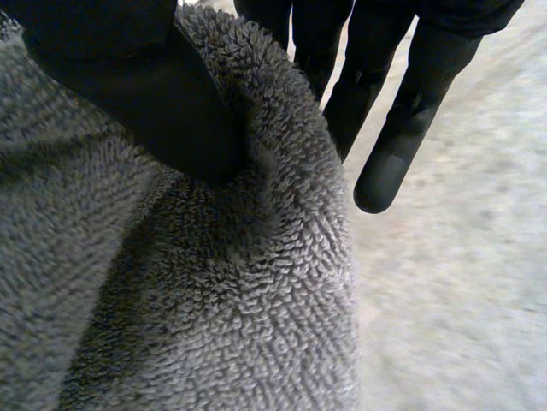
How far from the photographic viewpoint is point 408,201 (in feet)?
1.823

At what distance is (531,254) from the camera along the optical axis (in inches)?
18.75

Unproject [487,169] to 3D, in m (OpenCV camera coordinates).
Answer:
(0.338, -0.052, 0.520)

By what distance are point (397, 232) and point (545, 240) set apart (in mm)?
198

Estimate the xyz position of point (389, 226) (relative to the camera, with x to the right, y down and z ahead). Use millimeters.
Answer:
(198, 40, 560)

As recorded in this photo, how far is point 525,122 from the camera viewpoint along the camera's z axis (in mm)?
513

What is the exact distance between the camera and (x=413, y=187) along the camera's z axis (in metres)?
0.558

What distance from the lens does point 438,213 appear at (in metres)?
0.534

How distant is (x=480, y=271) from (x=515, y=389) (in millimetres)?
159

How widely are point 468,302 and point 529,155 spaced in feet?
0.785

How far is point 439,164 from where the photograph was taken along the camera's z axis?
0.549 meters

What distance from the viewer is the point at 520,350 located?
0.460 meters

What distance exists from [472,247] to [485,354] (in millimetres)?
151

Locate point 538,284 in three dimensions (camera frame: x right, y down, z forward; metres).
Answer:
(0.374, 0.115, 0.466)

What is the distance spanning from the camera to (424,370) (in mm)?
498

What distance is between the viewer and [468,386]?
0.473 metres

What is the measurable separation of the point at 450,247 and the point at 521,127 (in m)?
0.214

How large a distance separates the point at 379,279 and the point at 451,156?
0.232m
